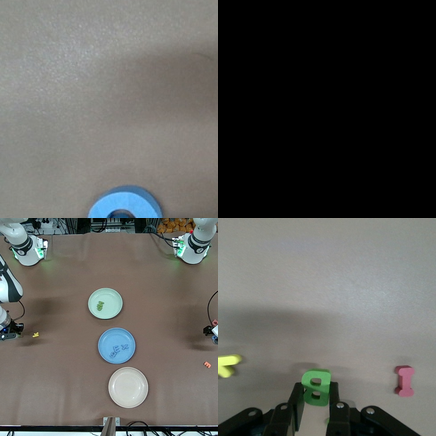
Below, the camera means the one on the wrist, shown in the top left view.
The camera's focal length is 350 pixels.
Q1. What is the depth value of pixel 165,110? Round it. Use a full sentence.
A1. In camera coordinates, pixel 165,110 has a depth of 15 centimetres.

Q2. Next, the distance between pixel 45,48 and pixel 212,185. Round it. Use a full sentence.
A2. The direct distance between pixel 45,48 and pixel 212,185 works out to 9 centimetres.

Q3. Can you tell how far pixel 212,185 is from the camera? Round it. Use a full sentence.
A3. Pixel 212,185 has a depth from the camera of 14 centimetres.

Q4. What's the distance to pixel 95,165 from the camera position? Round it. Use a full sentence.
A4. Pixel 95,165 sits 16 centimetres from the camera.

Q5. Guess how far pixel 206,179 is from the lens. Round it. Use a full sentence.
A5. Looking through the camera, pixel 206,179 is about 14 centimetres away.

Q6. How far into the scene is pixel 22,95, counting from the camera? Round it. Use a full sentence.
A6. From the lens, pixel 22,95 is about 16 centimetres away.

